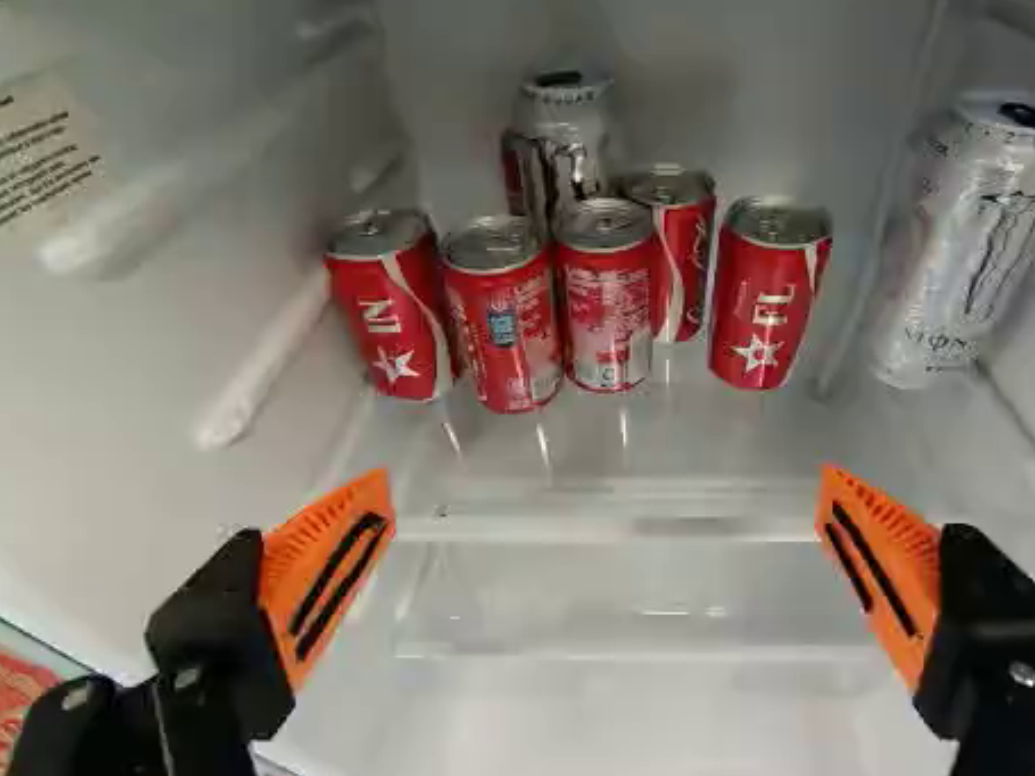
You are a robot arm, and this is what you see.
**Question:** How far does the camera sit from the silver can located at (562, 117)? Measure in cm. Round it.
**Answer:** 29

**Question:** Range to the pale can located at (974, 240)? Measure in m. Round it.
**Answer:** 0.25

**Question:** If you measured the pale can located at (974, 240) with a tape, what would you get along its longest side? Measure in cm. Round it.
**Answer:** 15

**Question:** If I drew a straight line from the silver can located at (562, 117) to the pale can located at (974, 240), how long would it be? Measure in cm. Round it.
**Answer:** 21

